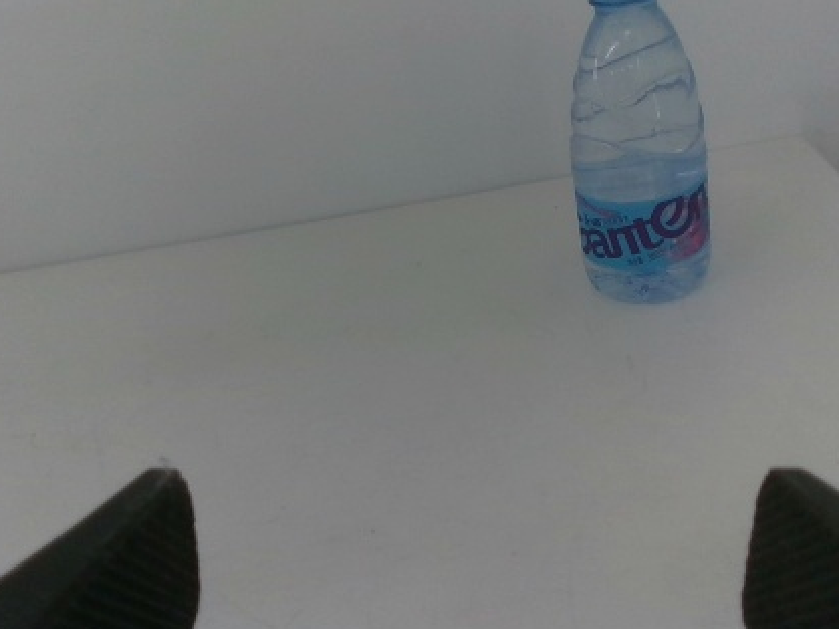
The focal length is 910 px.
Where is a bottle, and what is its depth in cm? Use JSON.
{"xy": [636, 105], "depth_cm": 42.4}
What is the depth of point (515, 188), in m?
0.630
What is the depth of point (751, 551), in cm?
11.8
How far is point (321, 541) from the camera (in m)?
0.359
